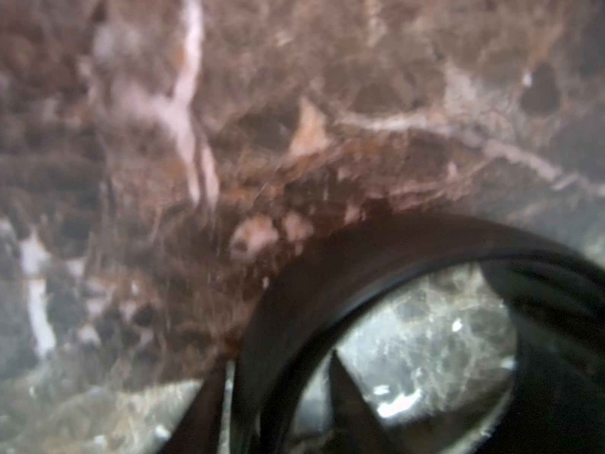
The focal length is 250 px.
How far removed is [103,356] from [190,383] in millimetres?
32

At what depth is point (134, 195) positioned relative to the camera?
7.2 cm

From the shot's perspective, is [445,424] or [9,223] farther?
[445,424]

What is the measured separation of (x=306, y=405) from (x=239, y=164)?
0.091 meters

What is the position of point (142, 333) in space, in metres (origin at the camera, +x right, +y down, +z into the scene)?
(-0.055, 0.034, 0.084)

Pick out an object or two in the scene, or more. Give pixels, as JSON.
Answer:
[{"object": "belt", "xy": [370, 252]}]

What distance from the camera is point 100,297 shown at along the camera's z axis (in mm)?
77

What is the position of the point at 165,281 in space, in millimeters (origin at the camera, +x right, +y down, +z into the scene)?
(-46, 17, 81)

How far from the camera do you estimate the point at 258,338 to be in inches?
3.22

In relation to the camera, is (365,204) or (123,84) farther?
(365,204)

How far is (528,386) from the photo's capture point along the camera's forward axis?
0.420 feet

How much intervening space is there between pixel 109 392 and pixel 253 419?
0.058 meters

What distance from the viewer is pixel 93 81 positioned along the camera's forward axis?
0.062m

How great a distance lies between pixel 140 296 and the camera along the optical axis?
0.080m

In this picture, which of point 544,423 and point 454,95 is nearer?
point 454,95

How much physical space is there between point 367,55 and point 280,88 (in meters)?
0.028

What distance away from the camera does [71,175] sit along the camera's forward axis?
6.6 cm

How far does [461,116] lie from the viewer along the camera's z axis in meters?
0.091
